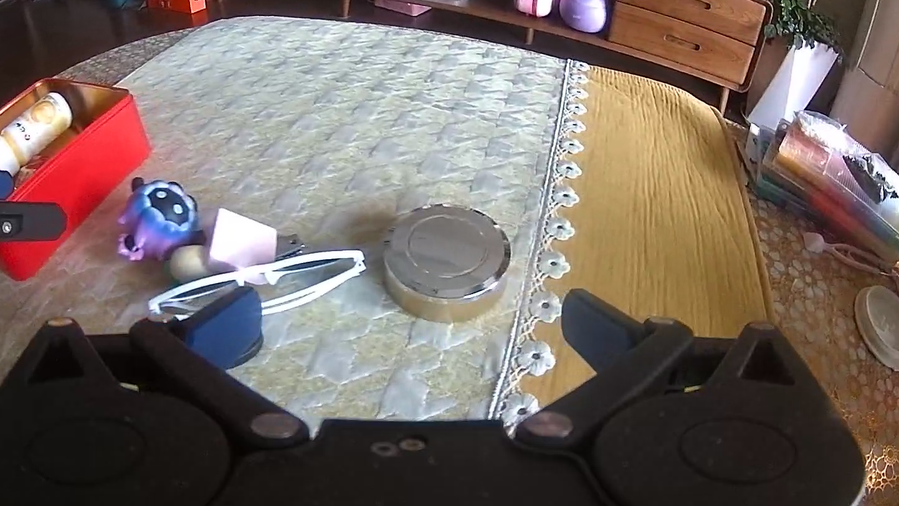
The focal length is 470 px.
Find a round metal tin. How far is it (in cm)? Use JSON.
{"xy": [445, 260], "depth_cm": 25.9}
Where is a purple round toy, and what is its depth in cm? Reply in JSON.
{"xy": [158, 216], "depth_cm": 25.8}
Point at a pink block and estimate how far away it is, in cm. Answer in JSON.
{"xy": [239, 238], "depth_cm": 26.9}
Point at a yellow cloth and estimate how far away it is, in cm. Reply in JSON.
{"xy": [654, 157], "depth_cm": 38.1}
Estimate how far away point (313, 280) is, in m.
0.273
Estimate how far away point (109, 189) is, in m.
0.334
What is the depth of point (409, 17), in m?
1.919
